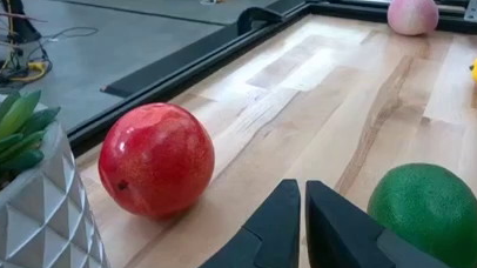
range to the red apple (cm): 25.0
required lateral move for the red apple: left
